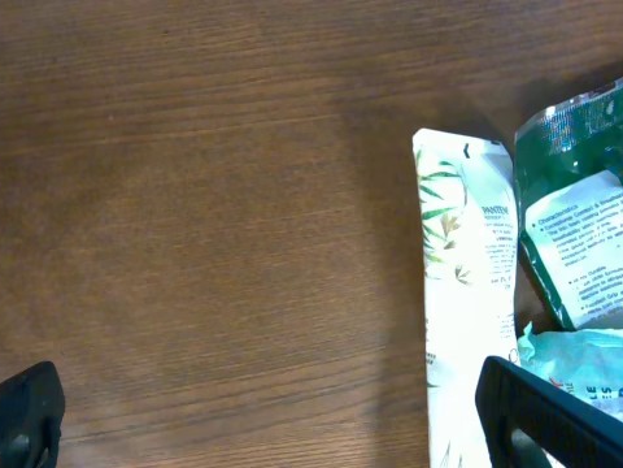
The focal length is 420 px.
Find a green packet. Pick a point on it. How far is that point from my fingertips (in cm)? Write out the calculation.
Where the fingertips would meet: pixel (268, 383), depth ≈ 9.5 cm
Green packet: pixel (601, 144), depth ≈ 22.2 cm
Ahead = object depth - fingertip depth = 22.2 - 9.5 = 12.7 cm
Right of the fingertips ≈ 17.6 cm
Down from the fingertips ≈ -8.1 cm
Total distance = √(ahead² + right² + down²) = √(12.7² + 17.6² + (-8.1)²) = 23.2 cm
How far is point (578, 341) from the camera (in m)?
0.215
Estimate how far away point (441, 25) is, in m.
0.242
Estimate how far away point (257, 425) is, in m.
0.233
